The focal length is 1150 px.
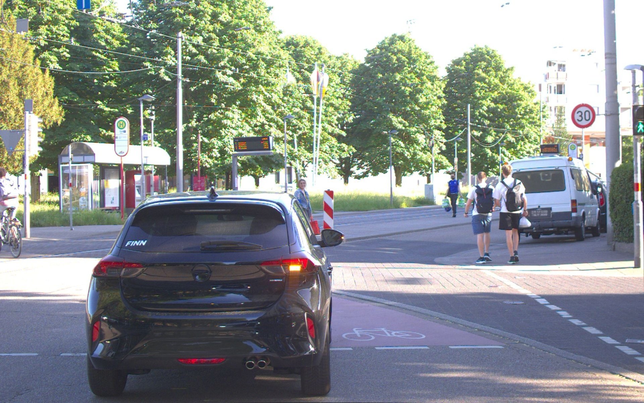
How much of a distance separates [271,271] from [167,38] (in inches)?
2038

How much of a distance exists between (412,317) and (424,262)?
9164mm

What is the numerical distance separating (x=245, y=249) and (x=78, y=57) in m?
54.2

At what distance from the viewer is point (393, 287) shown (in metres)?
16.4

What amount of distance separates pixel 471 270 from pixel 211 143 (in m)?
41.8

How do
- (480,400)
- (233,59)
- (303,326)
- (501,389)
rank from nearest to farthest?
(303,326), (480,400), (501,389), (233,59)

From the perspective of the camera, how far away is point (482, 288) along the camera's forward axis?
16.5 metres

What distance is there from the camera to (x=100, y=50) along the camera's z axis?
59.1m

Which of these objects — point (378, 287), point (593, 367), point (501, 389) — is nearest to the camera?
point (501, 389)

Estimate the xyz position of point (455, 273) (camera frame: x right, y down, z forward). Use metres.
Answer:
(2.30, 1.28, 19.46)

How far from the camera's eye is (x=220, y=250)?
7.37 m

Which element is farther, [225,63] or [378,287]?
[225,63]

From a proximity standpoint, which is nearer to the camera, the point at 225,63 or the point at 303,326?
the point at 303,326

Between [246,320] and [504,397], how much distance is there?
2.06 metres

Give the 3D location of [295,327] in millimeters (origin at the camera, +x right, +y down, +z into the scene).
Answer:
(-159, 833, 7442)

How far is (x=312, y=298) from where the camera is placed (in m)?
7.43

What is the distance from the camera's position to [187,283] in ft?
24.1

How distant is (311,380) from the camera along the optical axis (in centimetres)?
760

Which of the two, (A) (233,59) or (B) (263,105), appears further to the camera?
(B) (263,105)

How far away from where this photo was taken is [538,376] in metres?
9.00

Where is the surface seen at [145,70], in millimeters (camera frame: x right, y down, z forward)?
(-8884, -6434, 58477)

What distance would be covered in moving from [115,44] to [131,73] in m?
3.23

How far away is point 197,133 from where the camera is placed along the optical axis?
2358 inches
